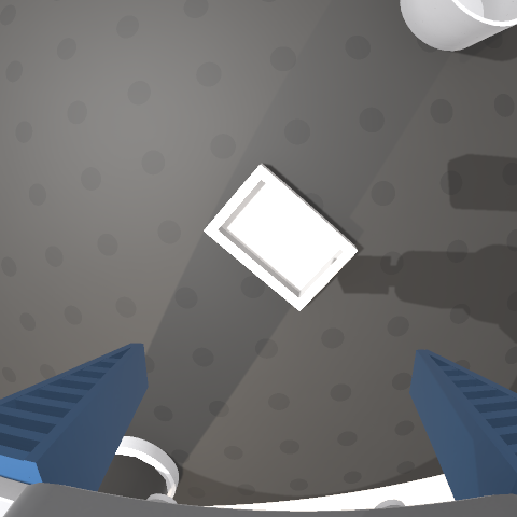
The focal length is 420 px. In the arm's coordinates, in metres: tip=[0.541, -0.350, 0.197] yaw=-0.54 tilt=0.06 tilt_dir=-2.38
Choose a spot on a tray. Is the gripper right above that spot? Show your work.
Tray: at (280, 238)
Going straight down, the gripper lands at: (286, 234)
Offset right in the image ≈ -0.005 m
Offset up in the image ≈ -0.003 m
Image right, in the arm's axes = (cos(yaw), sin(yaw)) = (cos(-0.54), sin(-0.54)) = (0.858, -0.514)
Image up, in the arm's axes = (-sin(yaw), cos(yaw)) = (0.514, 0.858)
Move = offset right × image right + offset up × image up = -0.005 × (0.858, -0.514) + (-0.003) × (0.514, 0.858) = (-0.006, 0.000) m
Target = tip + move = (0.541, -0.350) + (-0.006, 0.000) = (0.535, -0.350) m
Distance to move = √((-0.006)² + 0.000²) = 0.006 m
Lined up (within 0.02 m)? 0.006 < 0.02, so yes
